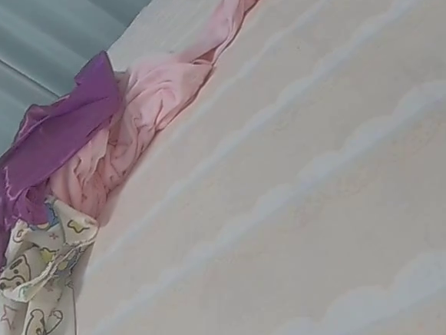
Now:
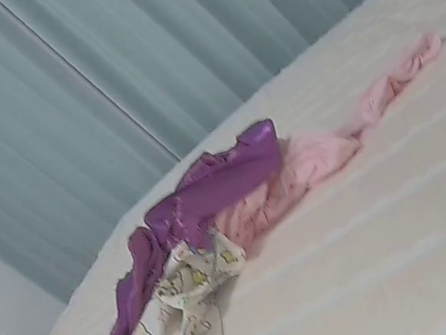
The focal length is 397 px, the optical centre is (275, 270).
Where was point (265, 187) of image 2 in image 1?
[106, 135]
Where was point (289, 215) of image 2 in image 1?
[140, 163]
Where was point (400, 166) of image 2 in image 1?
[249, 91]
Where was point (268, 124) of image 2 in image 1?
[102, 58]
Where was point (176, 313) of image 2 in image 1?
[21, 309]
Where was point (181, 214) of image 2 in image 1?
[11, 187]
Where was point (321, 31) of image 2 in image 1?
out of view
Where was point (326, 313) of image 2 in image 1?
[161, 302]
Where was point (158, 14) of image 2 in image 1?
out of view
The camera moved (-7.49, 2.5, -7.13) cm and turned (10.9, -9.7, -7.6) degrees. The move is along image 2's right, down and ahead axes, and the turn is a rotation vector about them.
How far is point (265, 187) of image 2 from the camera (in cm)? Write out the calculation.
Same point in image 1: (106, 135)
Lens distortion: too large to triangulate
Estimated depth ≈ 46.2 cm
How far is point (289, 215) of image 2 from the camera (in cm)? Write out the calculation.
Same point in image 1: (140, 163)
Lens distortion: too large to triangulate
Estimated depth ≈ 47.3 cm
